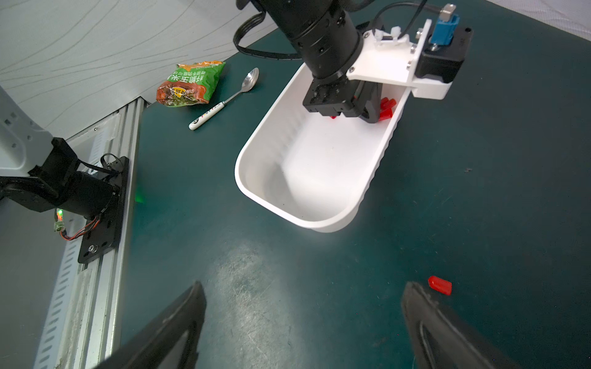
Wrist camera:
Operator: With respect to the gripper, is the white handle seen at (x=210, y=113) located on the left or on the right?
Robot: left
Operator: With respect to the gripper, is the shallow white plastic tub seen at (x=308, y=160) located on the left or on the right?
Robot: right
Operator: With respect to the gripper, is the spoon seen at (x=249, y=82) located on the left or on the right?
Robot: left
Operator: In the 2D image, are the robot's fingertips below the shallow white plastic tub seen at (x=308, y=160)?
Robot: yes
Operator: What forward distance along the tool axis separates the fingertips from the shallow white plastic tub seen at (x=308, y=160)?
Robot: about 23.8 cm
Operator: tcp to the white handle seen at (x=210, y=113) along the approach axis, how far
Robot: about 39.2 cm
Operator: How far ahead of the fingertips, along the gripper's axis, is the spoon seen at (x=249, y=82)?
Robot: about 43.0 cm
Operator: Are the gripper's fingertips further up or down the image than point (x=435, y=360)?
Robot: up
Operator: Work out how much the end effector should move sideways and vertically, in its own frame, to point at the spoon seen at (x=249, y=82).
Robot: left 11.4 cm; up 6.5 cm
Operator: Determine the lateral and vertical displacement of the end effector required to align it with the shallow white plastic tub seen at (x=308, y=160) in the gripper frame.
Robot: right 1.2 cm; down 3.0 cm
